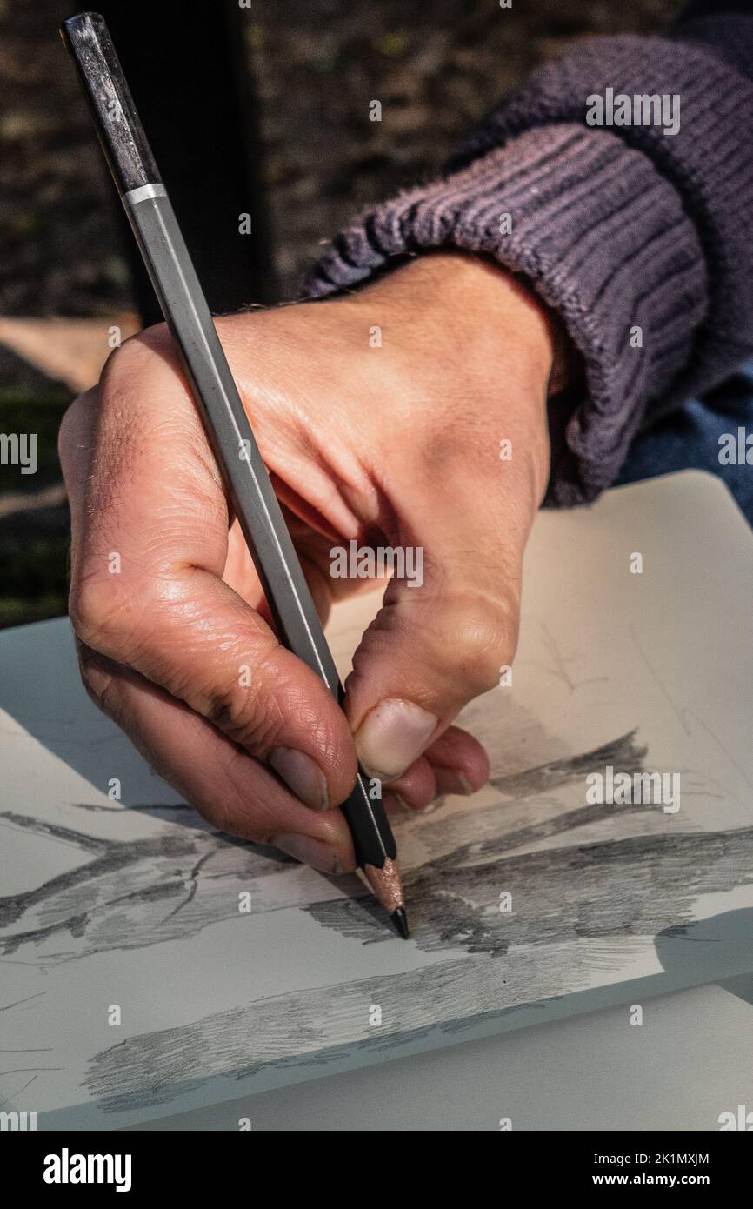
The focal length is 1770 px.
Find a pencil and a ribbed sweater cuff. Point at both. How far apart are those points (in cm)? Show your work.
Pencil: pixel (220, 411), depth ~ 30.5 cm
Ribbed sweater cuff: pixel (567, 261), depth ~ 36.7 cm
Offset in the image plane ~ 7.7 cm
Depth offset = 36.7 - 30.5 = 6.2 cm
Total distance = sqrt(offset in the image plane**2 + depth offset**2) = sqrt(7.7**2 + 6.2**2) = 9.9 cm
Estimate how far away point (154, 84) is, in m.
0.439
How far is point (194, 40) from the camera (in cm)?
43.7
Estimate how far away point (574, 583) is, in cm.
36.9
